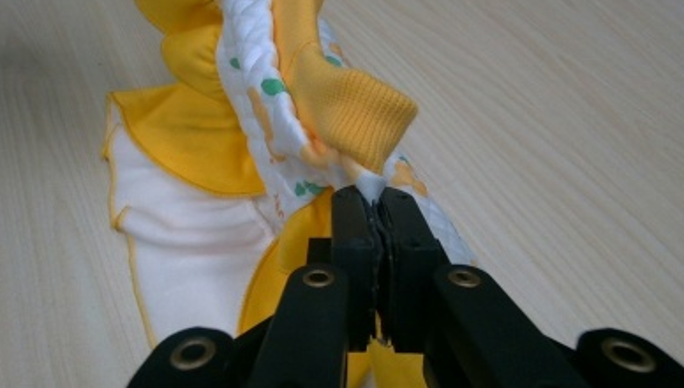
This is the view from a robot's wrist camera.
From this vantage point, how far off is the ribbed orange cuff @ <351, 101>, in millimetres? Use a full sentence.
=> The ribbed orange cuff @ <351, 101> is at a depth of 92 millimetres.
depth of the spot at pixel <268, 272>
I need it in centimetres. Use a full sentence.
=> The distance between the lens and the spot at pixel <268, 272> is 20.9 centimetres.
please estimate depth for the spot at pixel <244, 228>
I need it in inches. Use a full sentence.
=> From the lens, the spot at pixel <244, 228> is about 8.8 inches away.
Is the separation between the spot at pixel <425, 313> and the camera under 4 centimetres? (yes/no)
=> No
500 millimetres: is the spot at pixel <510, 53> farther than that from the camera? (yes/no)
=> No
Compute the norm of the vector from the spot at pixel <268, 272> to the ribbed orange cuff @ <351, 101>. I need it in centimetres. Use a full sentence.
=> Measured point to point, the spot at pixel <268, 272> and the ribbed orange cuff @ <351, 101> are 14.1 centimetres apart.
